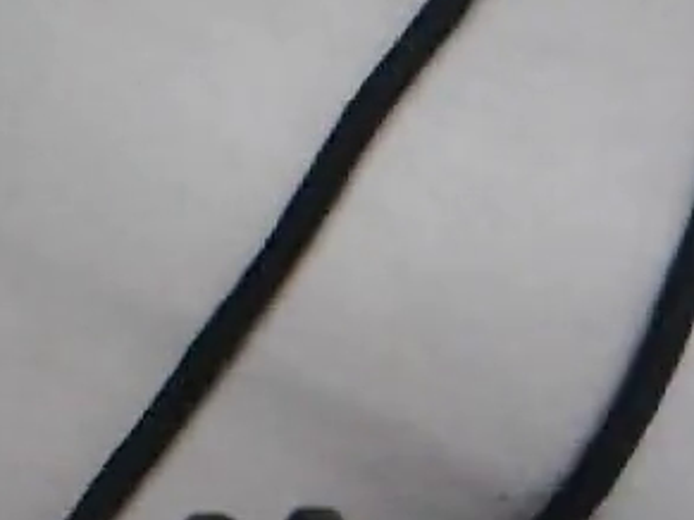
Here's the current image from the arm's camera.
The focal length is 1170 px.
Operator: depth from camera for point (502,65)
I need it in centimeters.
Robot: 20.4 centimeters
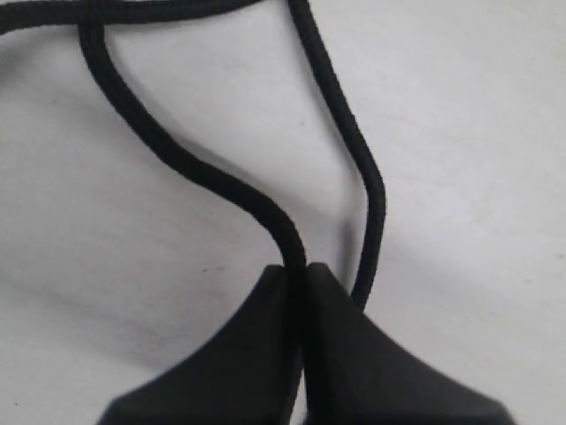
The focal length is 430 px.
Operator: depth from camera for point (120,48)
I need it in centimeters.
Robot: 13.6 centimeters
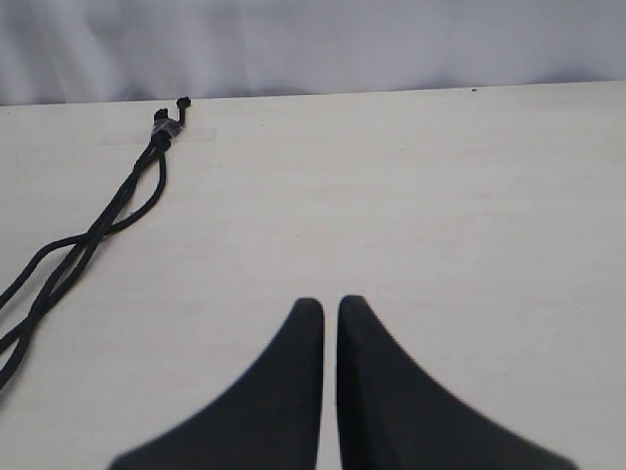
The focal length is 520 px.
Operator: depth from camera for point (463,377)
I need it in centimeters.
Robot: 32.4 centimeters
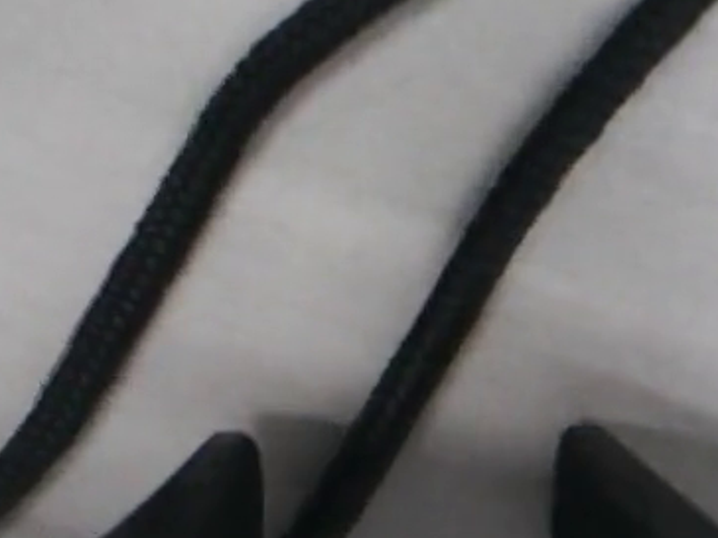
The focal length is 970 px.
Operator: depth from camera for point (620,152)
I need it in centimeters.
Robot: 11.4 centimeters
